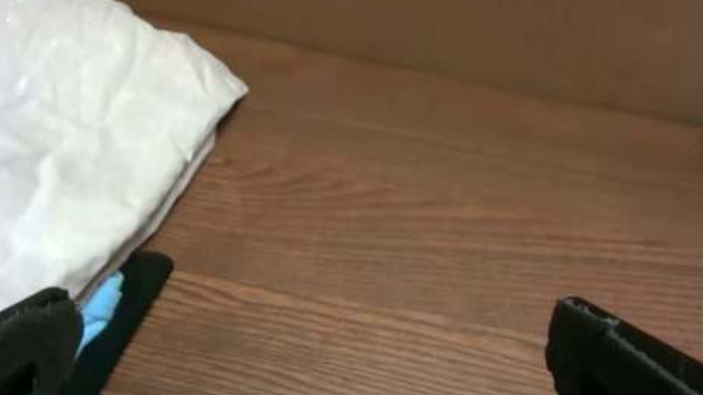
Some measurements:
the cloth at pixel (22, 109) fingertip range - 12 inches
